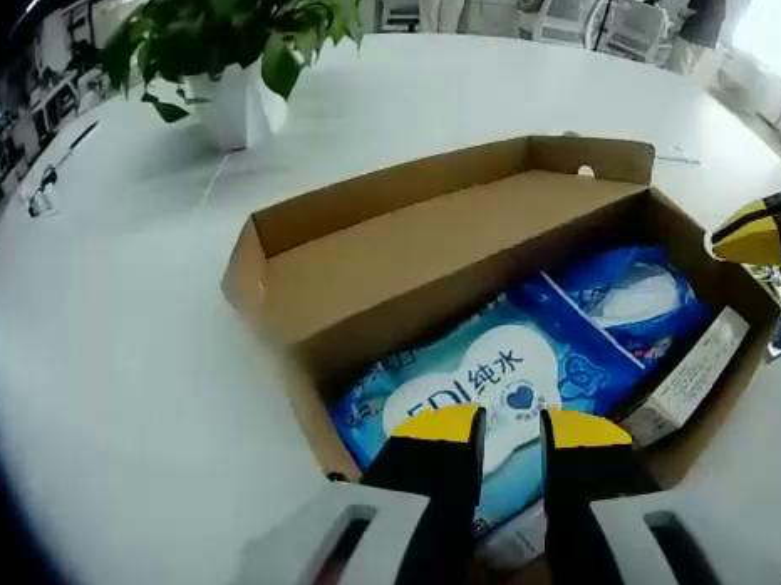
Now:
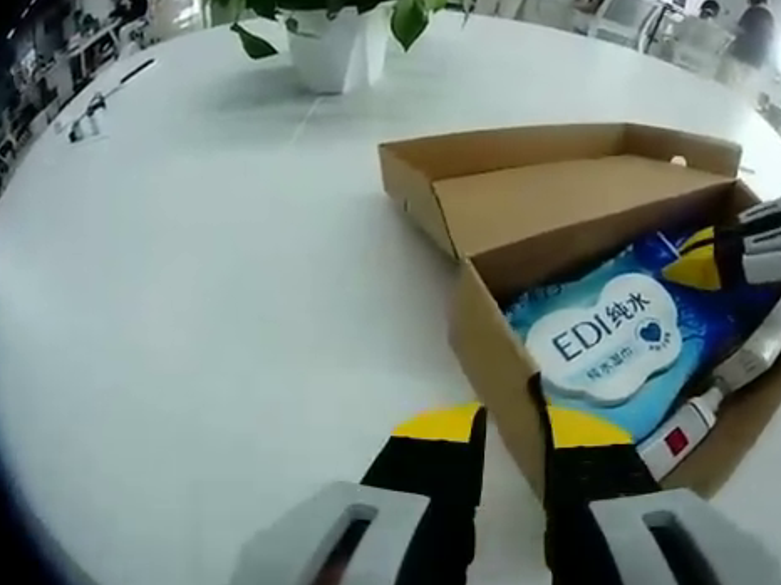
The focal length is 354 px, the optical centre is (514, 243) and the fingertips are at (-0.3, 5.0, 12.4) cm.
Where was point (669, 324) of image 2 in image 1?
[544, 386]
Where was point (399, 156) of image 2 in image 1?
[256, 228]
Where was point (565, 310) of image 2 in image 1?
[423, 378]
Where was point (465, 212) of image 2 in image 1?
[302, 287]
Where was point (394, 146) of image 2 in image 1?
[258, 216]
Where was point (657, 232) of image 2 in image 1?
[540, 271]
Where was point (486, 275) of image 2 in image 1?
[325, 353]
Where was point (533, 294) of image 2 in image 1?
[387, 363]
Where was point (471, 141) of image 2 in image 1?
[336, 194]
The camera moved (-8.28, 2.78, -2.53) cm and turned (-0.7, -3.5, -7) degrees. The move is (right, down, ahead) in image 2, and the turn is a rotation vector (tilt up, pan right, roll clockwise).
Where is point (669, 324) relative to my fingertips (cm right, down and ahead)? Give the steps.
Match in image 1: (544, 386)
Lens distortion: too large to triangulate
Depth by eye: about 21.3 cm
Right of the camera: about 10.2 cm
Down from the camera: about 5.3 cm
From the fingertips = (right, down, depth) - fingertips = (10.2, 5.3, 21.3) - (-0.3, 5.0, 12.4) = (10.5, 0.3, 8.9) cm
Between the fingers? no
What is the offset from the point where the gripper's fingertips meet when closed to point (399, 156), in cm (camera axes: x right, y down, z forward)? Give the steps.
Match in image 1: (256, 228)
Lens distortion: too large to triangulate
Depth by eye: about 27.3 cm
Right of the camera: about -9.4 cm
Down from the camera: about -7.1 cm
From the fingertips = (right, down, depth) - fingertips = (-9.4, -7.1, 27.3) - (-0.3, 5.0, 12.4) = (-9.1, -12.1, 14.9) cm
Between the fingers? no
